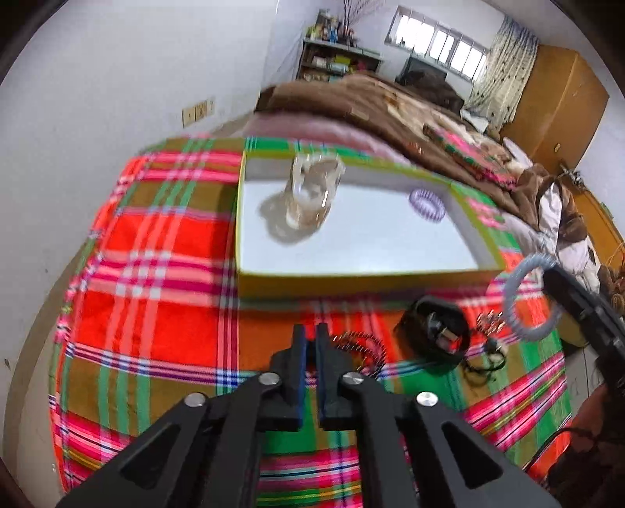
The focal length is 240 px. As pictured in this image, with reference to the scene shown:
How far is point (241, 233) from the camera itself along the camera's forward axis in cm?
19.3

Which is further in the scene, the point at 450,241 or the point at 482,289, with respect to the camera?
the point at 450,241

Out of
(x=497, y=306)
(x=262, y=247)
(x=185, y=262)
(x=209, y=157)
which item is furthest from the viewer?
(x=209, y=157)

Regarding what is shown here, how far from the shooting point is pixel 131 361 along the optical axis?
0.370 ft

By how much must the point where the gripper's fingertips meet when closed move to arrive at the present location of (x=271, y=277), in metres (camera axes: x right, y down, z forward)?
(-0.022, -0.030, 0.008)

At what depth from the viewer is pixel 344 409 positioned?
7.0cm

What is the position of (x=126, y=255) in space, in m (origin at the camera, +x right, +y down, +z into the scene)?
(-0.146, -0.010, 0.152)

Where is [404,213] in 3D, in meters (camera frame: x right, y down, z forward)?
(0.111, -0.064, 0.257)

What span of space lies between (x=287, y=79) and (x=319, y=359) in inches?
89.40

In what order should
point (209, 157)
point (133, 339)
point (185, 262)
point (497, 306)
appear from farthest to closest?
point (209, 157) > point (497, 306) > point (185, 262) > point (133, 339)

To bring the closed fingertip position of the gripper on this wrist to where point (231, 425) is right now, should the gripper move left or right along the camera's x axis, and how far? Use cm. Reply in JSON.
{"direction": "left", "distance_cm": 2.3}

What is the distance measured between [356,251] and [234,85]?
4.646 ft

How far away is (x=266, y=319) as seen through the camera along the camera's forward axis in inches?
6.10

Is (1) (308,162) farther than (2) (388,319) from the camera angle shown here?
Yes

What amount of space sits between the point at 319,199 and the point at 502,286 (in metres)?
0.256

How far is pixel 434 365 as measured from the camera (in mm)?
158

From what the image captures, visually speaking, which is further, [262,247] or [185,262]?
[262,247]

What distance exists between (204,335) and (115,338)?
6.6 centimetres

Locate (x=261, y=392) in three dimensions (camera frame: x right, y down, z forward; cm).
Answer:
(-1.6, 4.2, 7.4)

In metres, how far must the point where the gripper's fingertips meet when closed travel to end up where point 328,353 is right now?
0.036

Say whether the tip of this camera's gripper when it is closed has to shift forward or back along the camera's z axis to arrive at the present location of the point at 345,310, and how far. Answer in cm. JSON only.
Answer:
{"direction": "forward", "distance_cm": 4.2}

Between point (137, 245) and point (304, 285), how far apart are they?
5.51 inches

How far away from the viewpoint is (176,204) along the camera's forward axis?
193 millimetres

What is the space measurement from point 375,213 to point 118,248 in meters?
0.250

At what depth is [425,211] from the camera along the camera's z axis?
261mm

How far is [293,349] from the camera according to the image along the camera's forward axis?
0.098 m

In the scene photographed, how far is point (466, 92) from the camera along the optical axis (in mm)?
1550
